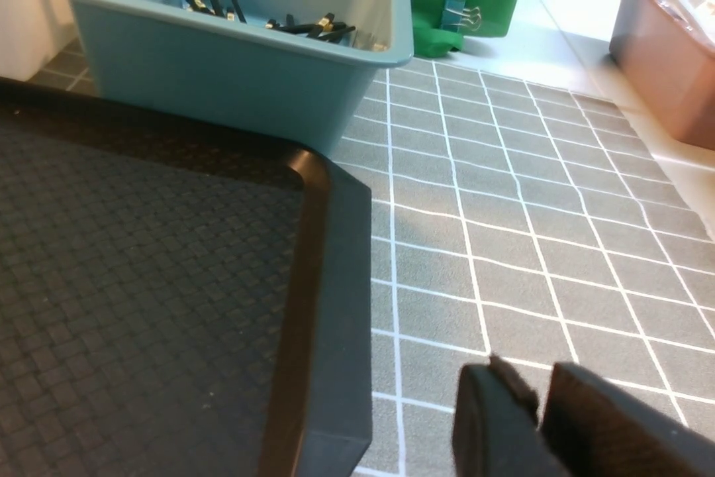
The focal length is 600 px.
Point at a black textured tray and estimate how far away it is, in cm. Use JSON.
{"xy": [119, 247], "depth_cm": 30.7}
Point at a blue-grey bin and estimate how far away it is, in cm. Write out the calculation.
Pixel: (201, 67)
Endpoints: (93, 77), (373, 77)
Apparent span = 373 - 93 = 280 px
Physical span ≈ 18.5 cm
Depth = focal length · physical span / apparent span = 600 · 18.5 / 280 = 39.6 cm
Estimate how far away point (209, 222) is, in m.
0.339
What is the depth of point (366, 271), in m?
0.284
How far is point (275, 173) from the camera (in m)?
0.396
